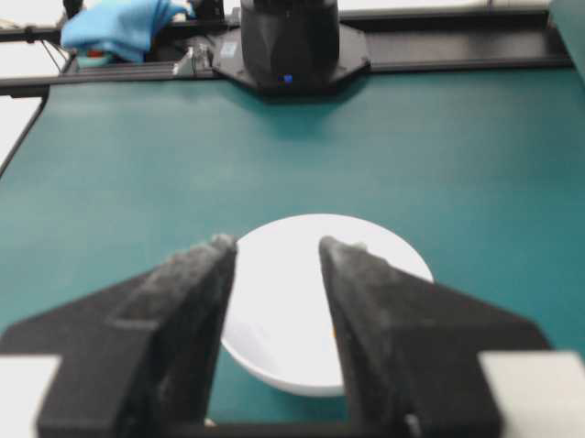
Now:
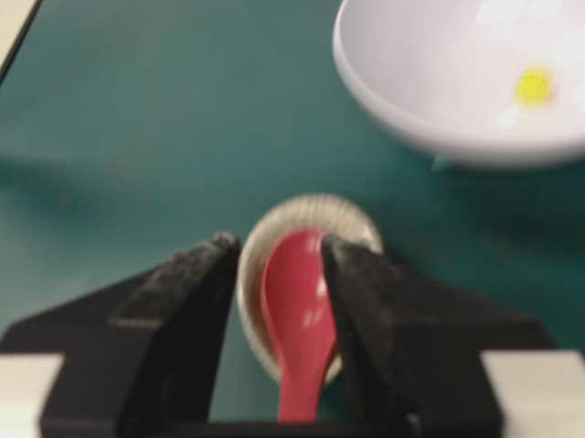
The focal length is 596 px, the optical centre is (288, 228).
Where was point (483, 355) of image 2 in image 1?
on the gripper
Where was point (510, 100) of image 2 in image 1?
[331, 344]
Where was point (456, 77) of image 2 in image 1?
[296, 324]
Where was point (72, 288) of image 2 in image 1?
out of view
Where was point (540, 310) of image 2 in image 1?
out of view
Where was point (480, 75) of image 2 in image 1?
[312, 324]
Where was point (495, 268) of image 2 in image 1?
out of view
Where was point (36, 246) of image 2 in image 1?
out of view
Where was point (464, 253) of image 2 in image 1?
out of view
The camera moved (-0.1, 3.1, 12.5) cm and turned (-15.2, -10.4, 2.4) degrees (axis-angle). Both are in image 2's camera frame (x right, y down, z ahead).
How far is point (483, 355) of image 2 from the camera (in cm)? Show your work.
In image 1: it moves with the camera, so can't triangulate
Estimated depth ~ 8.4 cm
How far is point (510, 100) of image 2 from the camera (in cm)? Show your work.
In image 1: (331, 344)
Lens distortion: small
Corrected for the turn = (331, 344) rotated by (15.2, 10.4, -2.4) degrees = (443, 181)
Disparity in y = 181 - 100 = 81 px
Pixels from centre = 181 - 228 = -47 px
Depth = (focal length * move down - pixels from centre * move ahead) / disparity = (596 * 3.1 - (-47) * 12.5) / 81 = (1847.6 - (-587.5)) / 81 = 2435.1 / 81 = 30.1 cm
